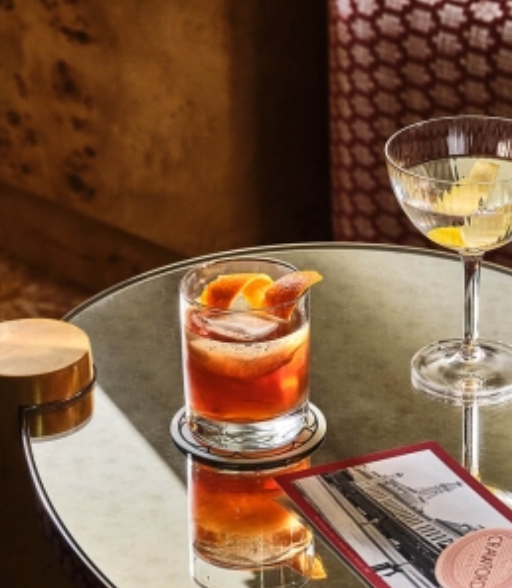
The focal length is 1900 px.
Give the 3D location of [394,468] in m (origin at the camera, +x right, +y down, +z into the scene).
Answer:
(0.07, 0.09, 0.94)

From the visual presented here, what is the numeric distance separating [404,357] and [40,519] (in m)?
0.23

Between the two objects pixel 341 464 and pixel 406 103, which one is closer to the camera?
pixel 341 464

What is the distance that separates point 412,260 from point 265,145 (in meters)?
0.56

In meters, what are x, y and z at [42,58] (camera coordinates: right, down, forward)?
(-0.20, -0.22, 1.77)

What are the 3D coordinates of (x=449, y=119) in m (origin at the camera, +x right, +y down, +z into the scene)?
(0.11, -0.10, 1.05)

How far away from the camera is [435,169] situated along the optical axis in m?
1.06

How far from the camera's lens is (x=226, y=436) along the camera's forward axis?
96 cm

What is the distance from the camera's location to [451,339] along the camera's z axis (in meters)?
1.05

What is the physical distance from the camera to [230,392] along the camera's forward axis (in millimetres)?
950

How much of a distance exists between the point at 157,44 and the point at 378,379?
713mm

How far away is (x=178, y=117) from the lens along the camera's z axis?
5.51 feet

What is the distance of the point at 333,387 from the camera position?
102 centimetres

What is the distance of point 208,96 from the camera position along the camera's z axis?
164cm

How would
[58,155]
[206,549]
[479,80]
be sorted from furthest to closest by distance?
[58,155]
[479,80]
[206,549]

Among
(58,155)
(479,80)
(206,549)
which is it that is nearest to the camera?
(206,549)

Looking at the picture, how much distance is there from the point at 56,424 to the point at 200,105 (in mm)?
718

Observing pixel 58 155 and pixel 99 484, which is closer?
pixel 99 484

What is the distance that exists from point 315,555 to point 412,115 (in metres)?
0.71

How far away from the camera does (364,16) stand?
154 cm

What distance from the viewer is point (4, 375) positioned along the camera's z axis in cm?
97

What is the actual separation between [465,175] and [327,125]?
682 mm
